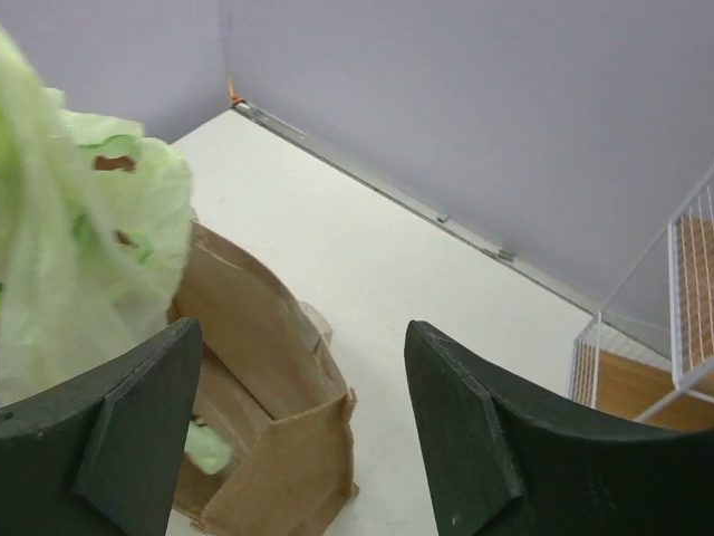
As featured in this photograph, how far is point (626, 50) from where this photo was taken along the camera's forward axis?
521mm

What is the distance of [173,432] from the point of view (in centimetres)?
11.4

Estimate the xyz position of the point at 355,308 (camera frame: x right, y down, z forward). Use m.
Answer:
(-0.004, 0.059, 0.708)

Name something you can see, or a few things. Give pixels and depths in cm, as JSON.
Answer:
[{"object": "plastic bag", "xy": [9, 189], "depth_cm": 15.3}, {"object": "open paper bag", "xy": [266, 380], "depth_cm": 56.6}]

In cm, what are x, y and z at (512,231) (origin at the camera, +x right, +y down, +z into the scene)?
(23.7, -5.6, 77.1)

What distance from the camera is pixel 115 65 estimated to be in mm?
788

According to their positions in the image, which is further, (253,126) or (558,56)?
(253,126)

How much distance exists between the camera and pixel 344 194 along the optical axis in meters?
0.854

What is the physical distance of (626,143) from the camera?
1.896ft

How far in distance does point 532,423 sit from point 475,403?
1.9cm

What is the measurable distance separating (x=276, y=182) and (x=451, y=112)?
0.329 meters

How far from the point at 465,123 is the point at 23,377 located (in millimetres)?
643

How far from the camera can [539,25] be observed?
55.8 centimetres

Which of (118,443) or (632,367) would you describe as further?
(632,367)

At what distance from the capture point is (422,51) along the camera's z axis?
26.61 inches

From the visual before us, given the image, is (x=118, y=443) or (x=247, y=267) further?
(x=247, y=267)

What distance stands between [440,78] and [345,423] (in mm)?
511

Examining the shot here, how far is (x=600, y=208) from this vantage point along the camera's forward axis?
2.131 feet
